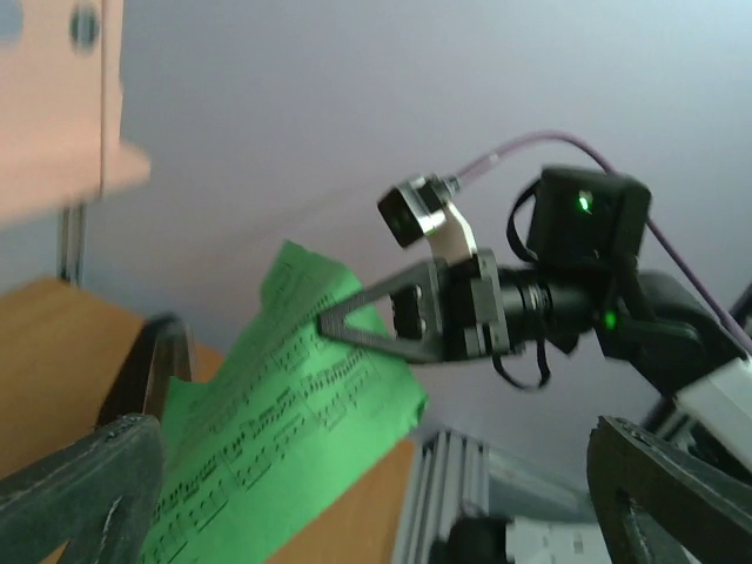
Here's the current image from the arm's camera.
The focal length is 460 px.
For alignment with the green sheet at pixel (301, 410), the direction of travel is left.
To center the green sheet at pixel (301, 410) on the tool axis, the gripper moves 4 cm left and 11 cm down.
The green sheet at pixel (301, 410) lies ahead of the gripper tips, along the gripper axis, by 13 cm.
